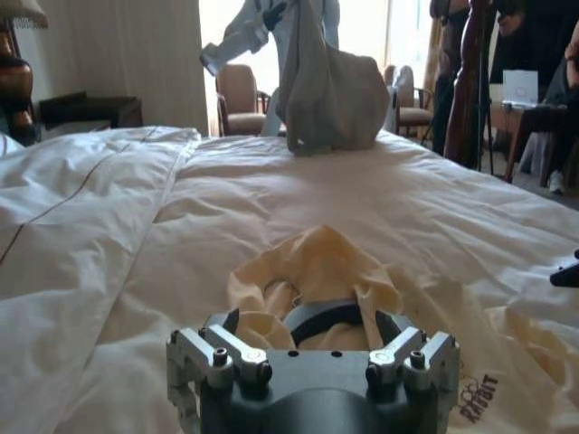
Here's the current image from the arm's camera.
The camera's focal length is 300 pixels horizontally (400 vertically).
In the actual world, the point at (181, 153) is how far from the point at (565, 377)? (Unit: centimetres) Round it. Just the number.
108

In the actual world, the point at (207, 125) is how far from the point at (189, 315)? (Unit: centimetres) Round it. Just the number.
289

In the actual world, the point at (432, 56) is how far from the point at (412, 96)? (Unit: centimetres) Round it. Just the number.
66

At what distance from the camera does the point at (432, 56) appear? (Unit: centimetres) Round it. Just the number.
424

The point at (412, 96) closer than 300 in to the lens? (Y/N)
Y.

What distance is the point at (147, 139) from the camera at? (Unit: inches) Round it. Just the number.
46

